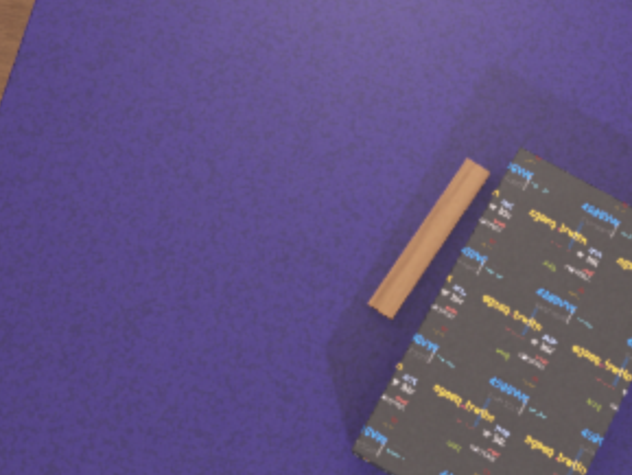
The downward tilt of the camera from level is 77°.
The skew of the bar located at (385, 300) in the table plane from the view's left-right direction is 55°.
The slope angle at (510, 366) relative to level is 0°.
